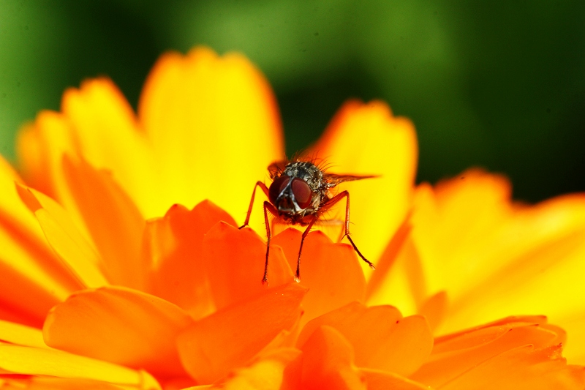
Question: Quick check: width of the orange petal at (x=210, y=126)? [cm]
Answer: roughly 0.8cm

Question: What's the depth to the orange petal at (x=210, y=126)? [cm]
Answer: I'd estimate 6.5cm.

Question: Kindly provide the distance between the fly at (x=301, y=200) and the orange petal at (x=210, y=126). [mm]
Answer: Looks like 15mm.

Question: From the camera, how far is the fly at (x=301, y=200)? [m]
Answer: I'd say 0.051m.

